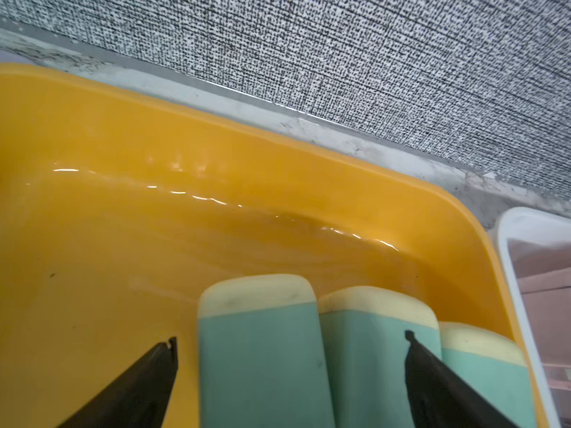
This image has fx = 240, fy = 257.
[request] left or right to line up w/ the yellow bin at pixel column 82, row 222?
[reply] Left.
